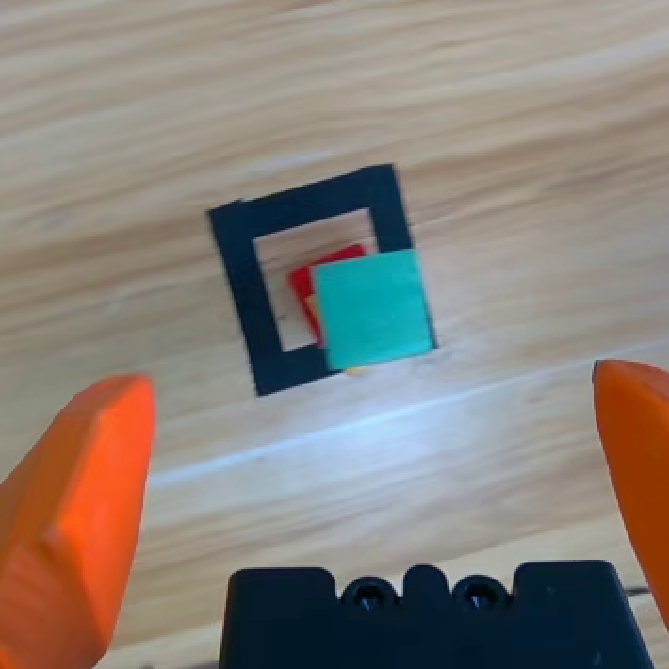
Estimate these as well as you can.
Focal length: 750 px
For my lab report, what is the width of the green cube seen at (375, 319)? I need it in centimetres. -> 5 centimetres
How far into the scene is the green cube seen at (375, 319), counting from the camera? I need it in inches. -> 13 inches
